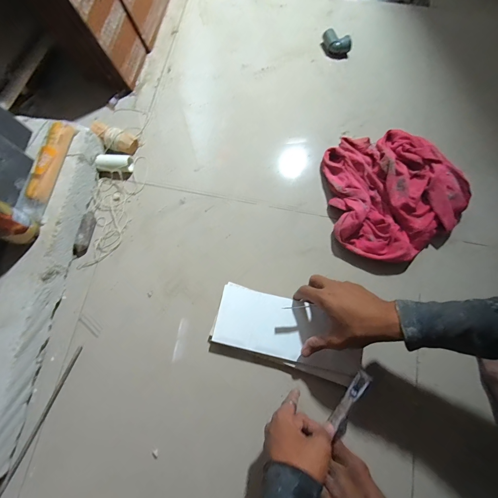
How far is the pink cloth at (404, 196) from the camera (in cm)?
54.2
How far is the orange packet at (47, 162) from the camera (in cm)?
49.9
